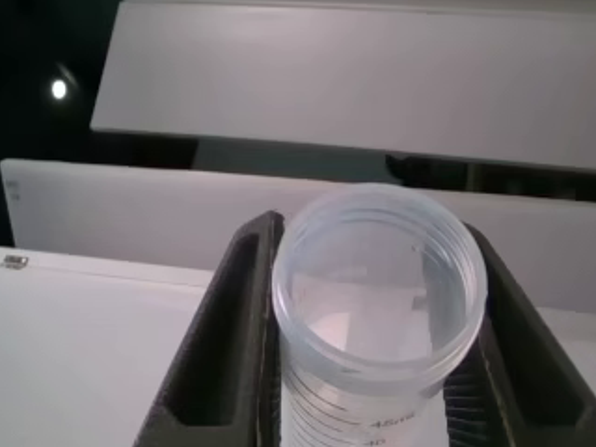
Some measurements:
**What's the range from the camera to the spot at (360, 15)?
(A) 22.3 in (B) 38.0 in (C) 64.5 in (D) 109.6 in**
(C)

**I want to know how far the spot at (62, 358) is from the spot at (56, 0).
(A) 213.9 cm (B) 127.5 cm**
(A)

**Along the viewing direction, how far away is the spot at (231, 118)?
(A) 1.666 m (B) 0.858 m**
(A)

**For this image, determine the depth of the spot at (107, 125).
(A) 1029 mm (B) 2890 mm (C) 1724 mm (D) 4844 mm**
(C)

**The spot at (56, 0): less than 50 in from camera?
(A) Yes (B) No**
(B)

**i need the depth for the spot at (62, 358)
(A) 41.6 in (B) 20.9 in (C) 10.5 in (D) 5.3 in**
(A)

